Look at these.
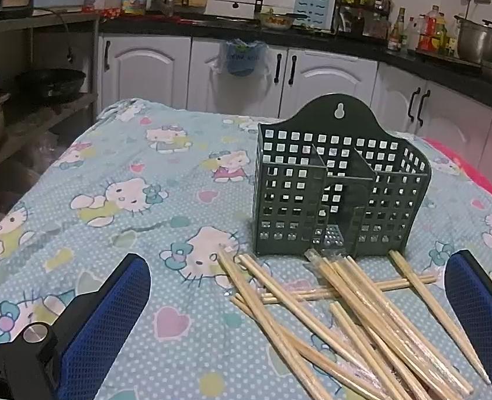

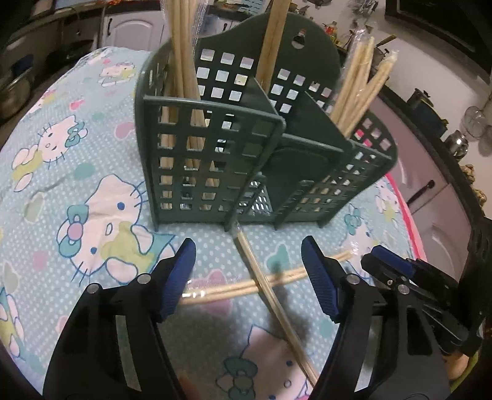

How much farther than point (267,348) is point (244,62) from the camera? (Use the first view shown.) ~1087 mm.
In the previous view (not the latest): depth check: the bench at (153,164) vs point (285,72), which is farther Point (285,72).
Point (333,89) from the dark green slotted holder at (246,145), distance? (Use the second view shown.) ~115 mm.
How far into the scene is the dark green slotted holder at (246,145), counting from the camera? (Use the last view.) ~88 mm.
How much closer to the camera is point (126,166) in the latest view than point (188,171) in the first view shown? 378 mm.
